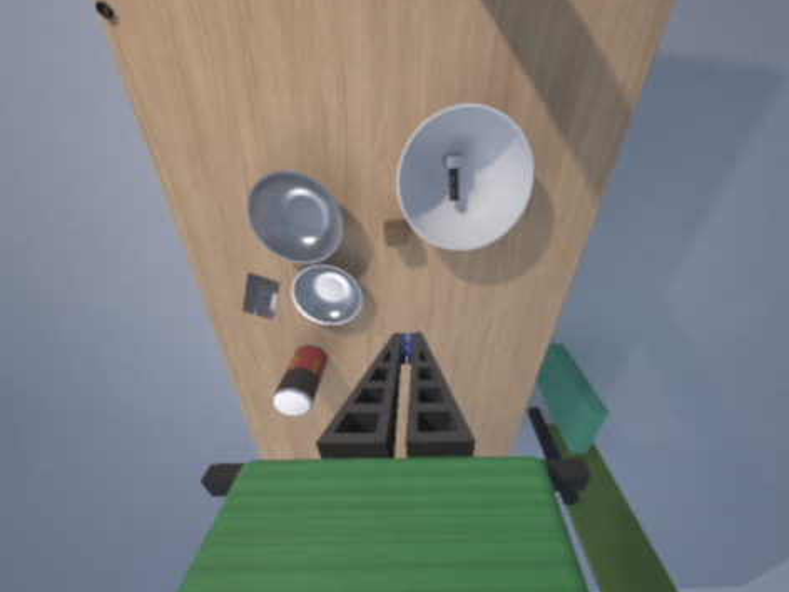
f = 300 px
> Suppose you drive the end effector forward by 20 cm. Would you still come up short of the bowl @ <295, 216>? Format: JSON
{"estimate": true}
> What's the along-axis gap between the gripper tips and the bowl @ <326, 295> in centimeters? Round it. Format: JSON
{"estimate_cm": 35}
> Along the gripper's forward direction, how far do the fingertips have left to the bolt in centimeters? Round it. Format: JSON
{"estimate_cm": 34}
> How far in front of the end effector tip, along its axis, is the can in centimeters? Round it. Format: JSON
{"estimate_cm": 25}
> If I wanted my jaws lined up with the bowl @ <295, 216>, how far would I slide sideways in centimeters? Round it. Format: JSON Count right as positive.
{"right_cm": -19}
> Hey, is the hand aimed at the block to within about 4 cm? Format: JSON
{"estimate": false}
> Which one is the hand closer to, point <485, 209> or point <430, 310>? Format: JSON
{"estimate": "point <485, 209>"}
